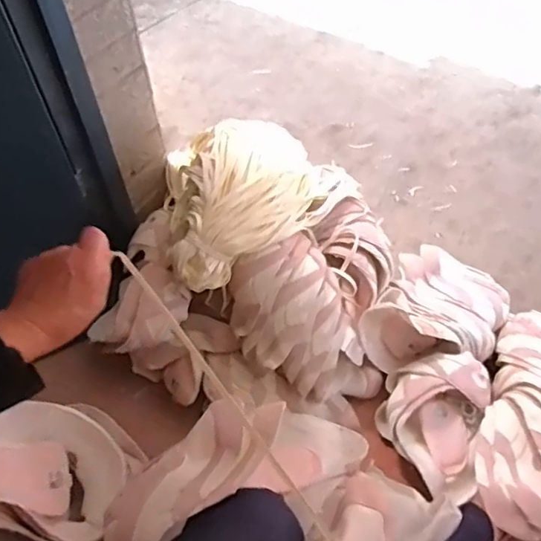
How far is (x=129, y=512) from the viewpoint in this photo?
614 mm

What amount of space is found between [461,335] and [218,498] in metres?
0.591

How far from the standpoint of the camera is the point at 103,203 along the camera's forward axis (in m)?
0.951

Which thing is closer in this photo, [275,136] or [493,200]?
[275,136]

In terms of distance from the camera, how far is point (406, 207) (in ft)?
4.588

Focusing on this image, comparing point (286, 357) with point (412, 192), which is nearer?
point (286, 357)

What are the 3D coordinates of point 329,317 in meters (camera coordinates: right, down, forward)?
(0.097, 0.078, 0.909)

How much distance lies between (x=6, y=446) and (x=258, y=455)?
11.41 inches

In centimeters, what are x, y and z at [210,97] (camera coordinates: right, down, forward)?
(-19.5, -56.3, 178.6)

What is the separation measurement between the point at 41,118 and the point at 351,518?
2.169 ft

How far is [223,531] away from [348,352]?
441 millimetres

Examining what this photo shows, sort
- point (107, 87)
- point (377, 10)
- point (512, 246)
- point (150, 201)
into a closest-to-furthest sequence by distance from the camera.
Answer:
point (107, 87) < point (150, 201) < point (512, 246) < point (377, 10)

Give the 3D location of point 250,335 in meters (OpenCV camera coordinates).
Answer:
(-0.032, 0.107, 0.915)

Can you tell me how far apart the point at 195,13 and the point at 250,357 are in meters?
1.679

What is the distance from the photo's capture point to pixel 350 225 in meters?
0.987

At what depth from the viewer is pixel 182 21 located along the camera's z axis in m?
2.063

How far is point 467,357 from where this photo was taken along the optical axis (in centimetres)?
97.9

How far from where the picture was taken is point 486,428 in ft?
3.114

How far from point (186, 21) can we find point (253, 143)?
4.682ft

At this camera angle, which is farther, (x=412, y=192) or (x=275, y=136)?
(x=412, y=192)

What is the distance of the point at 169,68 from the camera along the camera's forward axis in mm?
1790

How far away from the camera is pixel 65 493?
684mm

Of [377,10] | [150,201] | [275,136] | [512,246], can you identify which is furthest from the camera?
[377,10]
